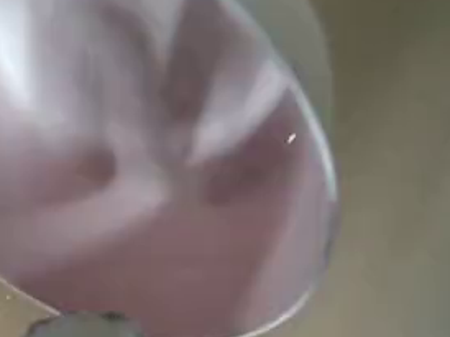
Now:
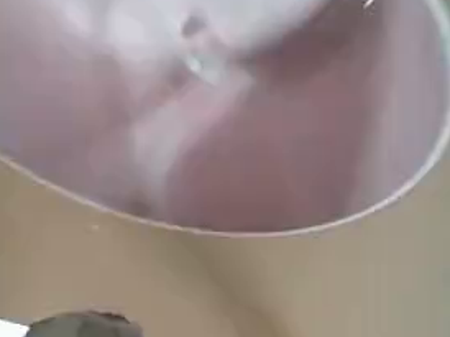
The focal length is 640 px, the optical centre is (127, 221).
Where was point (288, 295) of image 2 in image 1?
out of view
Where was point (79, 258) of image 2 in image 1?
out of view
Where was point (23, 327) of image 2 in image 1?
out of view
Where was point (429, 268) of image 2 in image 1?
out of view
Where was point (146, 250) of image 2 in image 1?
out of view
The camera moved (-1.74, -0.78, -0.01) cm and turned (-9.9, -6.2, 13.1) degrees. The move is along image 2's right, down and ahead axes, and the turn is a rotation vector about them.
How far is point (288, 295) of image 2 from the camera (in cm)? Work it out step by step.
Match in image 1: out of view, so can't triangulate
Depth ≈ 52.9 cm
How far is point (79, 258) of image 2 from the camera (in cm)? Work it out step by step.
Match in image 1: out of view, so can't triangulate
Depth ≈ 60.0 cm
